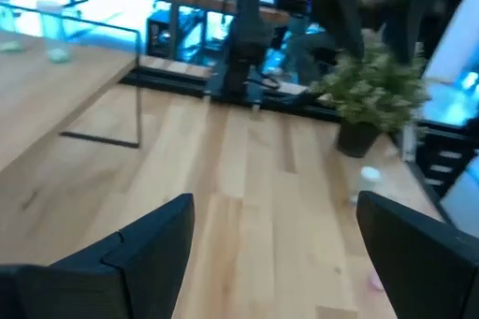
Centering the claw on the bottle seen at 50,9 means moving it 22 cm left and 9 cm up.
The approach depth from the fingertips to the bottle seen at 50,9 is about 26 cm.
In the gripper's forward direction, the gap from the tips to the white cap seen at 370,173 measures 31 cm.
Measured against the claw, the white cap seen at 370,173 lies right.
